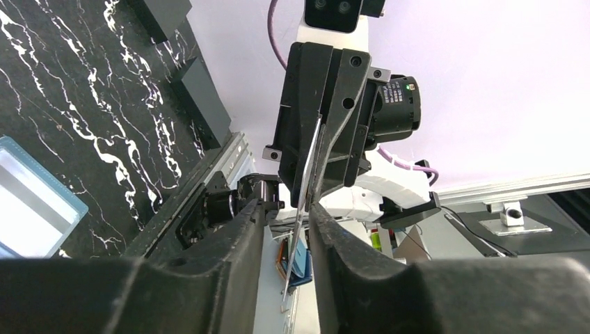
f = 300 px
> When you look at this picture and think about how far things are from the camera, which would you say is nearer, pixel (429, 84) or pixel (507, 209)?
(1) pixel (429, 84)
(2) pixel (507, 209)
1
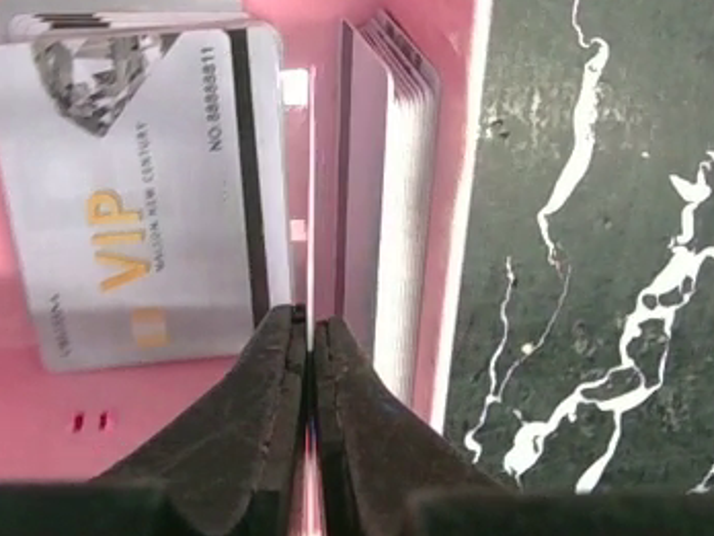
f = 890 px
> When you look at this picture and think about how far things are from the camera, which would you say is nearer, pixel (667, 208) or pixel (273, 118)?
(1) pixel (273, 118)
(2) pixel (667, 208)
1
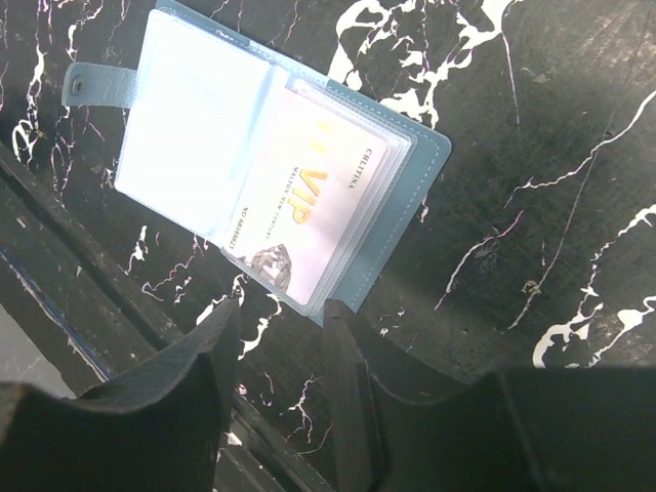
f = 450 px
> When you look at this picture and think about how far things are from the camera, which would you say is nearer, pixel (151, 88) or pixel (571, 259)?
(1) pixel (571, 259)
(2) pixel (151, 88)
1
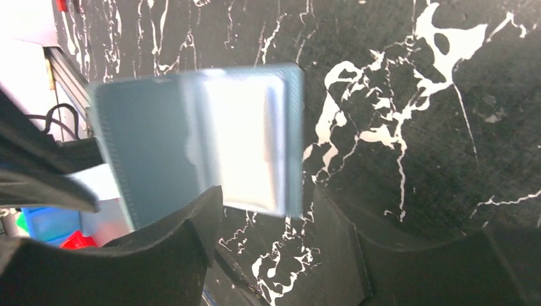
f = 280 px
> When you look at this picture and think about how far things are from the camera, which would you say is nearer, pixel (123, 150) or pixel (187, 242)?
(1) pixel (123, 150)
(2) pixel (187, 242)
2
